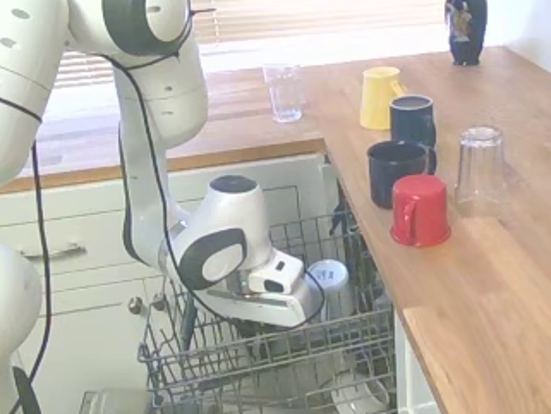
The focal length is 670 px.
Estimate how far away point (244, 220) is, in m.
0.974
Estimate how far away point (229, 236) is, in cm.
93.4
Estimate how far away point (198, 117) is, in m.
0.824
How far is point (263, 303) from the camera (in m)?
1.068
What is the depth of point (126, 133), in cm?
87.4
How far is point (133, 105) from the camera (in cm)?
82.7
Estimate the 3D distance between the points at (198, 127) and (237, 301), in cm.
36.5
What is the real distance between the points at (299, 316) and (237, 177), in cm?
24.2
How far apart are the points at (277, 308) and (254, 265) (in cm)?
9.1
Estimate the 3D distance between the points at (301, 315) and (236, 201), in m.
0.221
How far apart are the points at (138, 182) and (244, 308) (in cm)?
28.9
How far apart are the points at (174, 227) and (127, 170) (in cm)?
10.1
